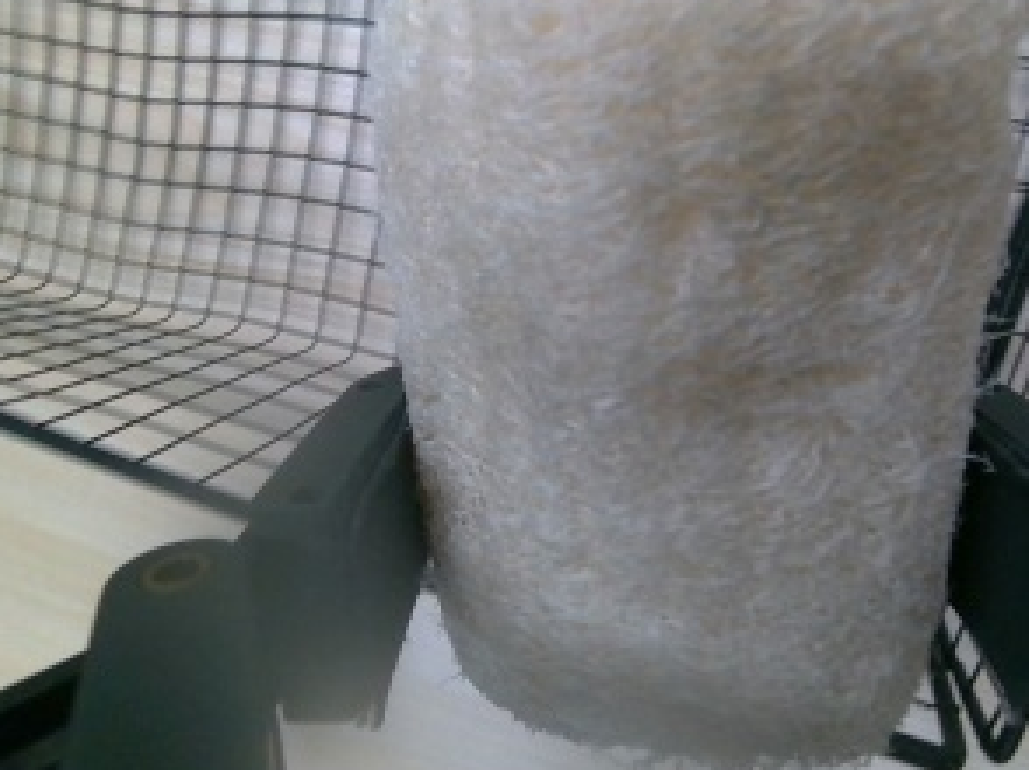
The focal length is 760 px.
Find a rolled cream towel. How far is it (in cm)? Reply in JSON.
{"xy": [680, 330], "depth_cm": 6.1}
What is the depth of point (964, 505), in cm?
8.5
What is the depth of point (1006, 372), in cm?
17.7
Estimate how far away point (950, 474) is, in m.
0.071
